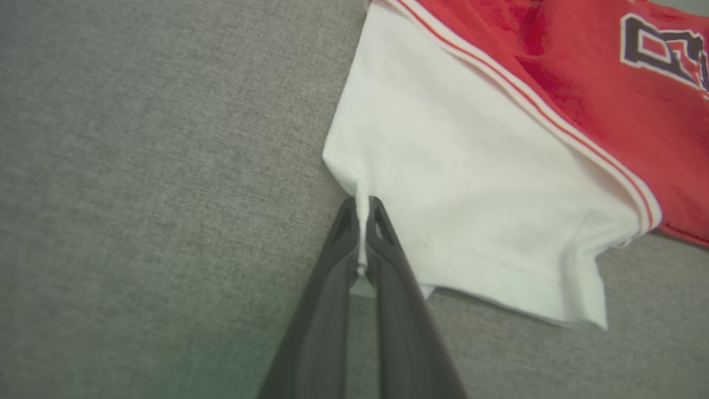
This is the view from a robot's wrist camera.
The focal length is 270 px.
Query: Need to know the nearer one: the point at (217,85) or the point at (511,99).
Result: The point at (217,85) is closest.
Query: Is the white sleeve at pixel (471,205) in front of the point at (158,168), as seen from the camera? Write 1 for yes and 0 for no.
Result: 0
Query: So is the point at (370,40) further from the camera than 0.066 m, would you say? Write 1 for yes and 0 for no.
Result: 1
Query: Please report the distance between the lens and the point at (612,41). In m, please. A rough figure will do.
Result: Its depth is about 0.14 m.
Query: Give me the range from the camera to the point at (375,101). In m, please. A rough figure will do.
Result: Approximately 0.11 m.
